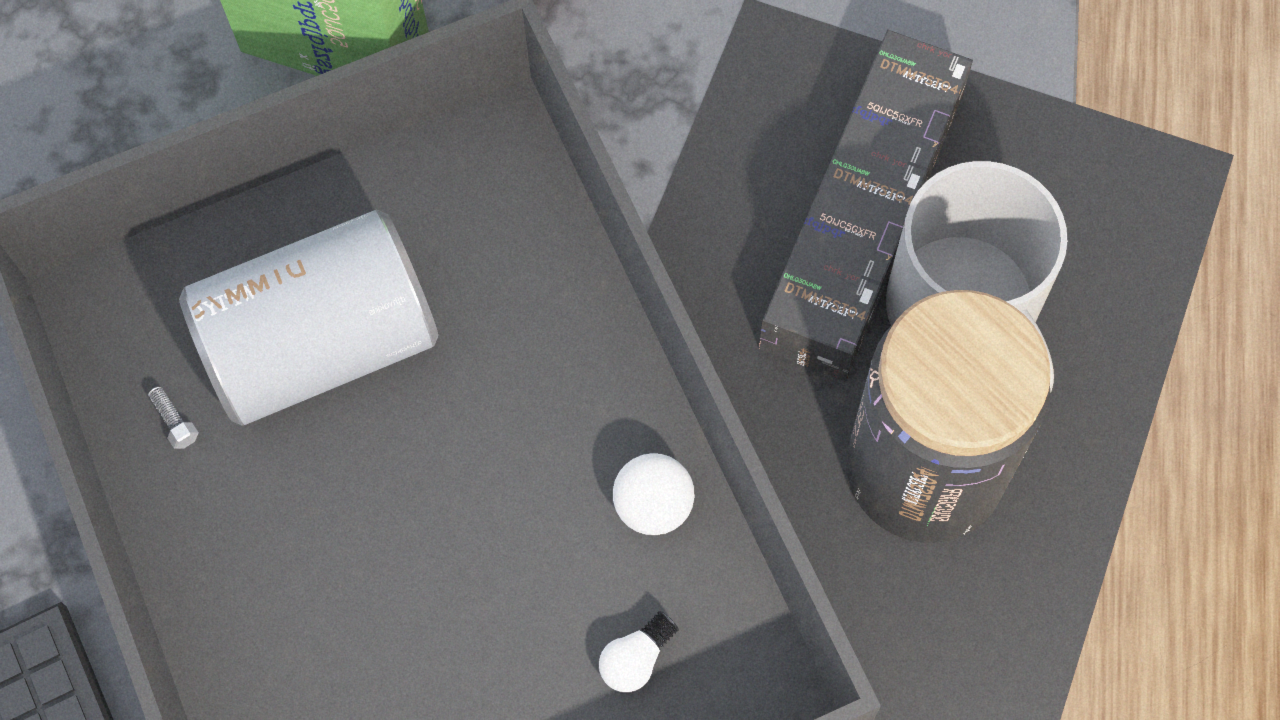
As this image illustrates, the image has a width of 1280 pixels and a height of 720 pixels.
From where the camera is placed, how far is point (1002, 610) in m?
0.97

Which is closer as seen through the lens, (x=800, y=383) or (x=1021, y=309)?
(x=1021, y=309)

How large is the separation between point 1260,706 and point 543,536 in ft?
2.79

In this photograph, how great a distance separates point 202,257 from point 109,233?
4.9 cm

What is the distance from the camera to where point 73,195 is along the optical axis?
986 millimetres

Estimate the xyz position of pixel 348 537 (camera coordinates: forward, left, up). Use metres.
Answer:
(0.986, 0.145, -0.088)

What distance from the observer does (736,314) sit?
1.03 m

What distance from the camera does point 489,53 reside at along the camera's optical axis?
3.396ft

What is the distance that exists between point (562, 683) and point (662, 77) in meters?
0.34

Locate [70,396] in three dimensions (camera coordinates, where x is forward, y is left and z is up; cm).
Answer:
(101.4, 29.1, -1.9)

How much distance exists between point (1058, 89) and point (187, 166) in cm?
46.3

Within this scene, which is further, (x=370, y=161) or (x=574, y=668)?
(x=370, y=161)

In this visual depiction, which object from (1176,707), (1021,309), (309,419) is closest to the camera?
(1021,309)

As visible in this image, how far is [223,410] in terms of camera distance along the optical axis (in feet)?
3.31

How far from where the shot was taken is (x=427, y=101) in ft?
3.45

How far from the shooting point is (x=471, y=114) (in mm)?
1069

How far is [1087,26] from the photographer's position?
1829 millimetres
